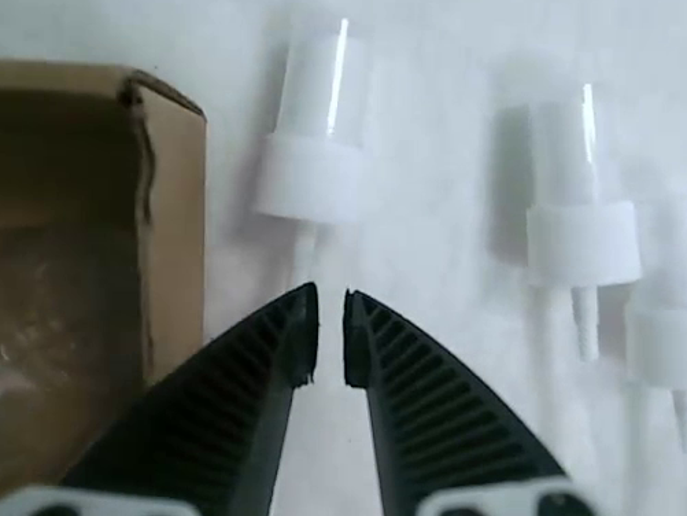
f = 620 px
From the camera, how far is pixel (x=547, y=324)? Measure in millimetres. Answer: 148 millimetres
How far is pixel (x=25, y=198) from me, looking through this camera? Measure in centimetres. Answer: 14 centimetres
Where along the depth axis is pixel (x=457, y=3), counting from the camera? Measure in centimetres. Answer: 14 centimetres
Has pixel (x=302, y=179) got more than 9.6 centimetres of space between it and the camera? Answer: yes
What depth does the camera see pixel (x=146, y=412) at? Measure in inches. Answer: 4 inches
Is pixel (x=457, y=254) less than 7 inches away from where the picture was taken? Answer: yes
